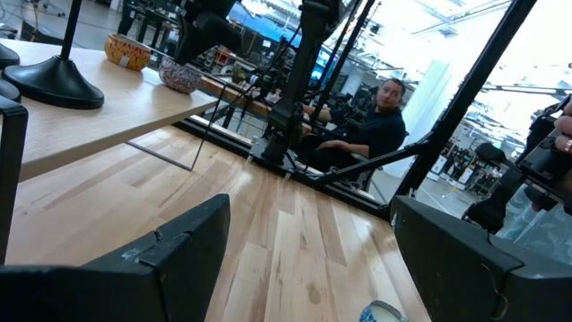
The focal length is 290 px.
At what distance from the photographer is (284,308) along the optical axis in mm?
343

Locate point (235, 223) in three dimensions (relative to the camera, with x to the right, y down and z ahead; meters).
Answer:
(-0.080, 0.100, 0.466)

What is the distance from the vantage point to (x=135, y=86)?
1.235 ft

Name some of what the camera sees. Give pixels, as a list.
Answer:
- seated person (376, 125)

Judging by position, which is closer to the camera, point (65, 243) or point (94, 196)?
point (65, 243)

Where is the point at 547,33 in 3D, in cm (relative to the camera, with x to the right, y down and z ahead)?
(319.3, -155.2, 351.0)

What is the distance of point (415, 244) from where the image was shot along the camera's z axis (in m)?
0.091

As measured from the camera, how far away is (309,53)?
0.656m

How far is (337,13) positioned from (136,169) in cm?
49.6

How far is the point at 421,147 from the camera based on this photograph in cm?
74.3

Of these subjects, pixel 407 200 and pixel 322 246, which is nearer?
pixel 407 200

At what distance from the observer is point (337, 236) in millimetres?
583

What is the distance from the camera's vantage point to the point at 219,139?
0.778m

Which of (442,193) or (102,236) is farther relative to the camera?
(442,193)

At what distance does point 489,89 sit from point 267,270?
475.8 centimetres

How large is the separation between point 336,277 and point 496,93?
182.61 inches

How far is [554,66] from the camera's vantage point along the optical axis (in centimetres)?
360.8

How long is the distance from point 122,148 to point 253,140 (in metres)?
0.398
